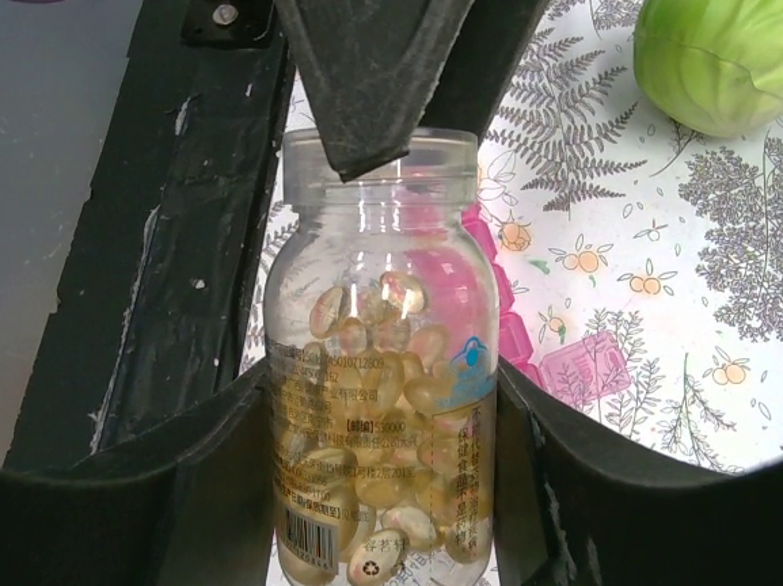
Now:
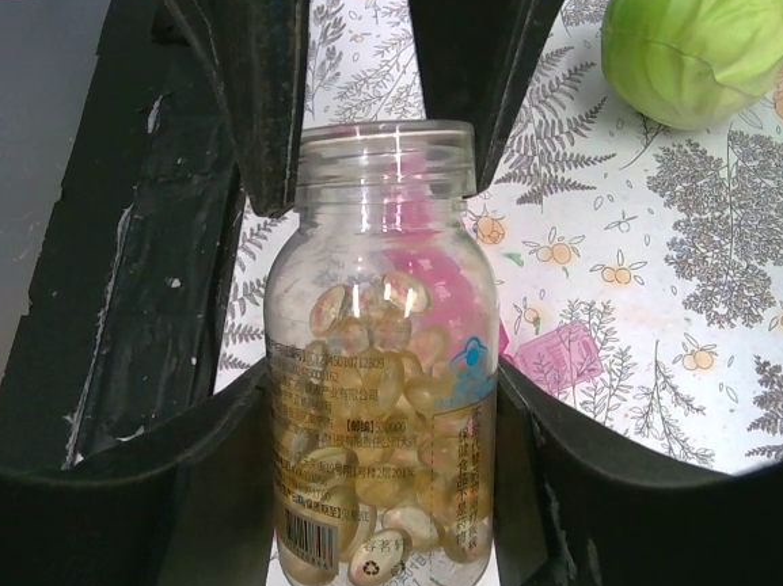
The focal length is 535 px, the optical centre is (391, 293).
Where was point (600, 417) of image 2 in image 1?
[626, 430]
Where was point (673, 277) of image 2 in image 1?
[704, 288]
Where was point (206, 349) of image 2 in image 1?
[229, 350]
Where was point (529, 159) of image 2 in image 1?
[557, 165]
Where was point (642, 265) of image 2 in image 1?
[672, 275]
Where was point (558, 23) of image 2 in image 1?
[589, 27]
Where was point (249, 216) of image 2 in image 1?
[273, 219]
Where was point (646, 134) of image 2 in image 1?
[678, 141]
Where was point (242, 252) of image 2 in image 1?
[266, 255]
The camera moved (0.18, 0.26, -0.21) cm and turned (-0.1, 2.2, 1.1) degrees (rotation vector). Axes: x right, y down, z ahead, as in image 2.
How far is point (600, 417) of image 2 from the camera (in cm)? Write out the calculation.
In image 1: (626, 430)
Lens distortion: small
Corrected for the turn = (626, 430) rotated by (0.1, -2.2, -1.1) degrees = (604, 423)
Shift in y = 423 − 417 = 6 px, too small to triangulate
Depth ≈ 28.0 cm
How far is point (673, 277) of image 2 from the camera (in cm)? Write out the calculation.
In image 1: (704, 288)
Lens distortion: small
Corrected for the turn = (704, 288) rotated by (0.1, -2.2, -1.1) degrees = (677, 281)
Shift in x = 677 − 673 = 4 px, too small to triangulate
Depth ≈ 30.2 cm
